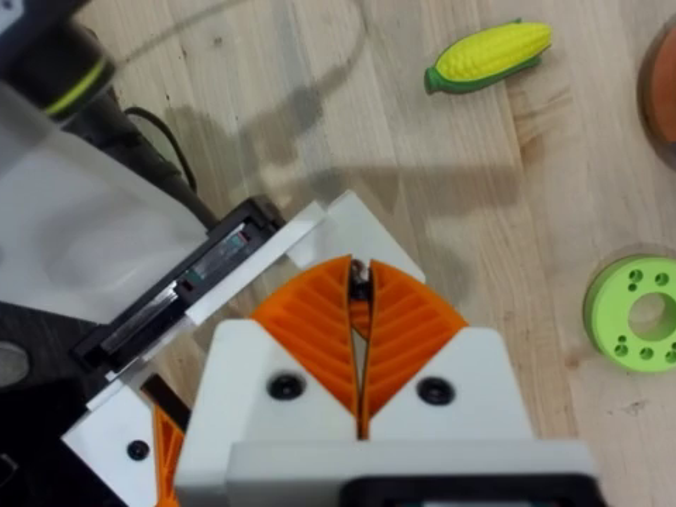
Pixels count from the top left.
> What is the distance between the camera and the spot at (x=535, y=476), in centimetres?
About 9.4 centimetres.
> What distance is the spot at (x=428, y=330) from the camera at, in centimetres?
About 14.2 centimetres.
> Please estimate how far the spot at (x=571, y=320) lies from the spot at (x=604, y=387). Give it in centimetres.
About 6.2 centimetres.
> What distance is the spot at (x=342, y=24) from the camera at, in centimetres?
About 36.8 centimetres.
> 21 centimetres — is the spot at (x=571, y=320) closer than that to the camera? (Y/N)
N.
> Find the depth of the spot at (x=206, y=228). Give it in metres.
About 0.220 metres.
